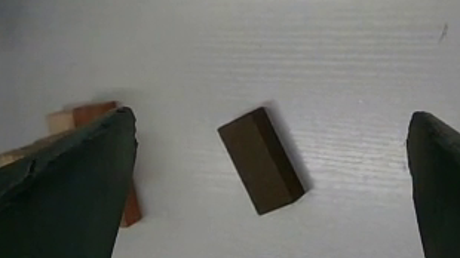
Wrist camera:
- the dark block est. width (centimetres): 3.2
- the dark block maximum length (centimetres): 5.9
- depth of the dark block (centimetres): 35.1
